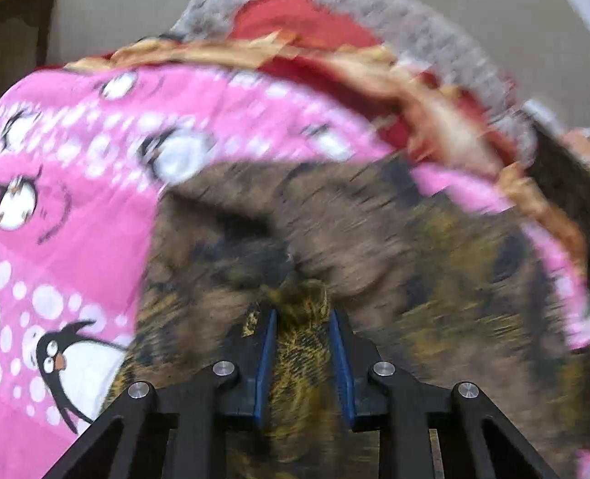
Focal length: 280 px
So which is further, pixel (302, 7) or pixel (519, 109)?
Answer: Pixel (519, 109)
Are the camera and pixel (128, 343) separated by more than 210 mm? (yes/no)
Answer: No
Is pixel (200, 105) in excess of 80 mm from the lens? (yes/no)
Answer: Yes
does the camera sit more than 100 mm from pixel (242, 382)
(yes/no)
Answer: No
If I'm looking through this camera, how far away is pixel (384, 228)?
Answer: Approximately 166 mm
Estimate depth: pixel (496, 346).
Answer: Approximately 158 mm
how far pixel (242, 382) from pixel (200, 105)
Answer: Approximately 192 mm
